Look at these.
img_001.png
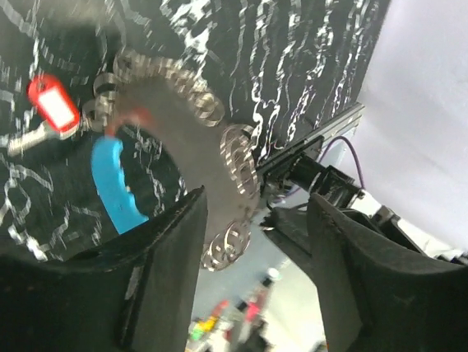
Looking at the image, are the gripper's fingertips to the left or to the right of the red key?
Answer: Right.
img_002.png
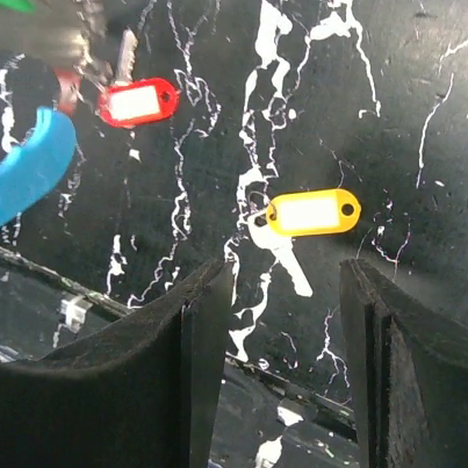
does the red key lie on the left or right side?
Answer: Left.
